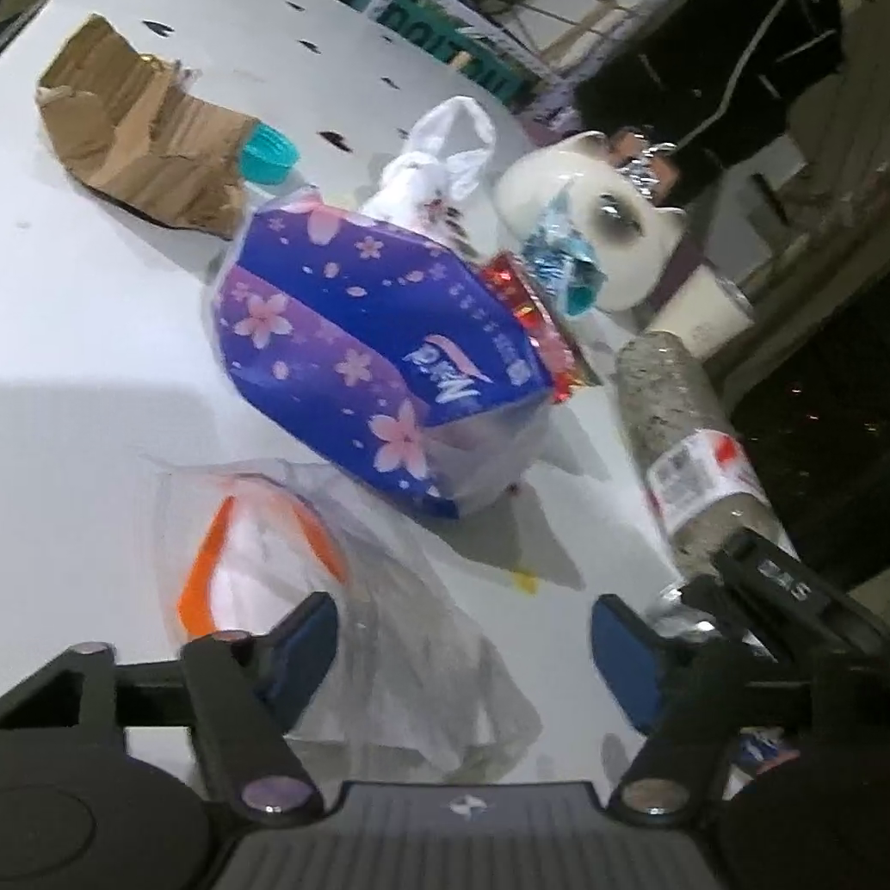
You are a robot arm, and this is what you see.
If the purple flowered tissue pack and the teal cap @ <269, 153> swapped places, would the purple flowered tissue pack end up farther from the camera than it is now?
yes
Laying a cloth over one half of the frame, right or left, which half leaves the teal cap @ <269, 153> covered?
left
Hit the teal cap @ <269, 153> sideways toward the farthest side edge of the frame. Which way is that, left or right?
right
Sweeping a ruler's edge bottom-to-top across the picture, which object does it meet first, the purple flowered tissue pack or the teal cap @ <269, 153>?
the purple flowered tissue pack
